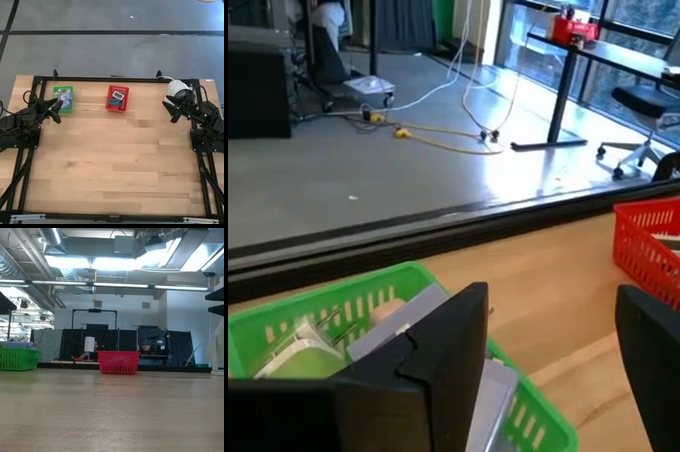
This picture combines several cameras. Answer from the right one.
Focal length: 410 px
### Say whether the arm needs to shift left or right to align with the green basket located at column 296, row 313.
From what I can see, left.

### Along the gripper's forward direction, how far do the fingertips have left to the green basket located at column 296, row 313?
9.6 cm in the pointing direction.

